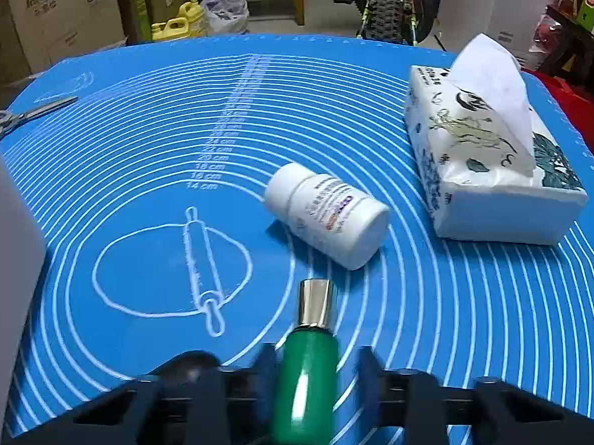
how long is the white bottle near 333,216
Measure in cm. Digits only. 6.5
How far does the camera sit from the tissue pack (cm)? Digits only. 17.4
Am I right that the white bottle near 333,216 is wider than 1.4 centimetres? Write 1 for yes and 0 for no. 1
